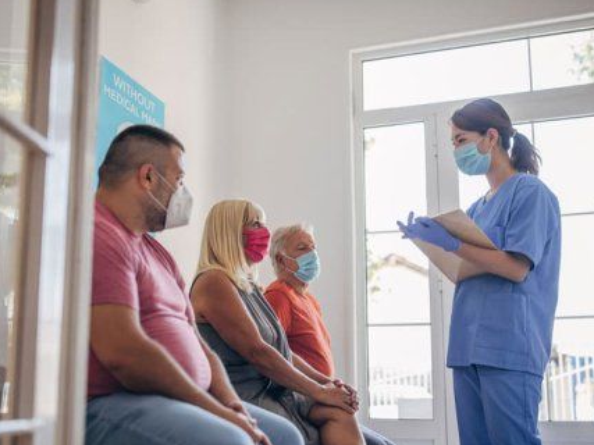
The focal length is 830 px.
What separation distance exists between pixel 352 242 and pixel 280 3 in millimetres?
1257

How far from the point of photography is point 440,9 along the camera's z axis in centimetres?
384

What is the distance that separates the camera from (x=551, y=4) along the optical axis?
369cm

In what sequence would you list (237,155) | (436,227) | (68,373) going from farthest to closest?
(237,155)
(436,227)
(68,373)

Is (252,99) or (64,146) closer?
(64,146)

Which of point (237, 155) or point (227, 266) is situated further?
point (237, 155)

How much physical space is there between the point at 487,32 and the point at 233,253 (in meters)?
2.02

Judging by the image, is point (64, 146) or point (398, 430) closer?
point (64, 146)

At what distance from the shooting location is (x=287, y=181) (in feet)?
12.9

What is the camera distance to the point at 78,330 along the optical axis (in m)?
1.17

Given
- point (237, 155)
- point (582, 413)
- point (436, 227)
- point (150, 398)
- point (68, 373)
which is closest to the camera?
point (68, 373)

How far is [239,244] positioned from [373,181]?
1627mm

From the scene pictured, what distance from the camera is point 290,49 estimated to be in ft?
13.2

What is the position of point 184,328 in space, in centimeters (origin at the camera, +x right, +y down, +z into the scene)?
(-23, 22, 171)

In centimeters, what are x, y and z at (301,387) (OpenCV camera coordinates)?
(1, 45, 227)

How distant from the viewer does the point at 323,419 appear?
7.70ft

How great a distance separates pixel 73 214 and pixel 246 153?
9.35ft

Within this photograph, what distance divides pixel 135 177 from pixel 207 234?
63 centimetres

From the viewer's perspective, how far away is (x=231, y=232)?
238 cm

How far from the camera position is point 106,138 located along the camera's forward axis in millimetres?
2929

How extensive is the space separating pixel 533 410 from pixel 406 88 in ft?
6.07

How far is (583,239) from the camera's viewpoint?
3560 mm

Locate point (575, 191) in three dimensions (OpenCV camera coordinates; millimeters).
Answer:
(1190, -134, 3617)
